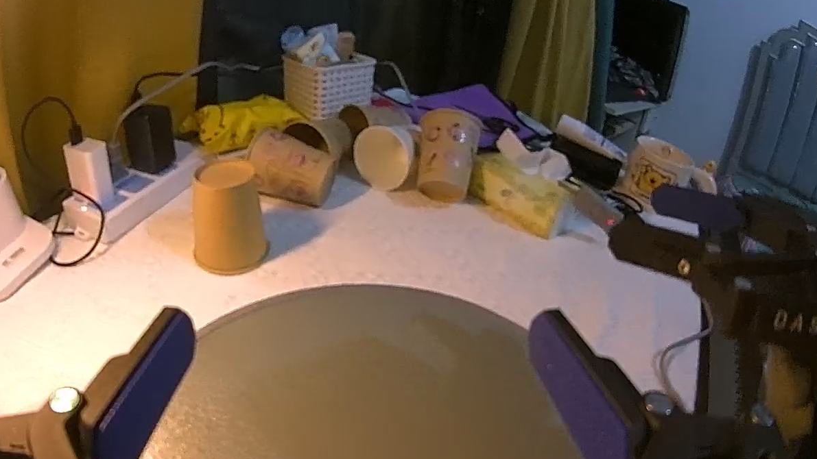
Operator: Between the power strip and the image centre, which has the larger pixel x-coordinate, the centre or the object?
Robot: The centre.
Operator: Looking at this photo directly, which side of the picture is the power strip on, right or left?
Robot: Left.
